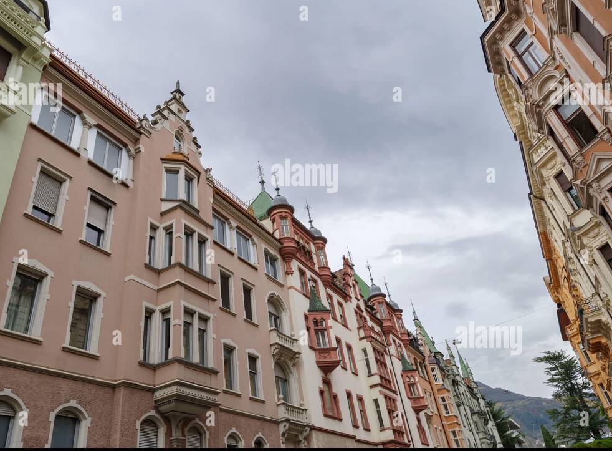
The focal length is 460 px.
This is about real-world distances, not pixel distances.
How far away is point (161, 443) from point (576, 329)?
149 feet

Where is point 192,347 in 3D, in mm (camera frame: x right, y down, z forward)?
(-4588, 4902, 18680)

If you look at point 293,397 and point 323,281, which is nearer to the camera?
point 293,397

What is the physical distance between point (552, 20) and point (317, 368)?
2316cm

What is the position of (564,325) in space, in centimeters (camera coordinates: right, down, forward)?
(3095, 1191, 5567)

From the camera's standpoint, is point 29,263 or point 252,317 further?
point 252,317

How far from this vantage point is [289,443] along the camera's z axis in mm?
24346

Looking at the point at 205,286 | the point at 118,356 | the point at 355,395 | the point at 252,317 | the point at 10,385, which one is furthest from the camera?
the point at 355,395

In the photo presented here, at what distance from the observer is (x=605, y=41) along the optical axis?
13227 mm

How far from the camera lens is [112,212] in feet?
63.4

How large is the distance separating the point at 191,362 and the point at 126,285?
3959 millimetres

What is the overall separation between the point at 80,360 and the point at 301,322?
17.6 meters

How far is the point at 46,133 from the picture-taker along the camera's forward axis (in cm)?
1748

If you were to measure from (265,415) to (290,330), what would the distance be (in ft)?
24.3

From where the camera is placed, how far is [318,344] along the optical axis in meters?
31.2

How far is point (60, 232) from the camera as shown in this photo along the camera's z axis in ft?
54.1

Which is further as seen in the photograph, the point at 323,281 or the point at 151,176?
the point at 323,281

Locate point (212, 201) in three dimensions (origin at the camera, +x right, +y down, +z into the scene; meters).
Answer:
(-5.52, -1.41, 27.04)

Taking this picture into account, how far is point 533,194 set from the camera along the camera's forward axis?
1457 inches

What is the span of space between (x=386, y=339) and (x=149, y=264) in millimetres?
34223

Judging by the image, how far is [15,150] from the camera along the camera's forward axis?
15.7 m

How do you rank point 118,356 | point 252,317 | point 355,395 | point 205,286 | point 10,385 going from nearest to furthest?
point 10,385 → point 118,356 → point 205,286 → point 252,317 → point 355,395

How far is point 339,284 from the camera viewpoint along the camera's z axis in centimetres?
4437
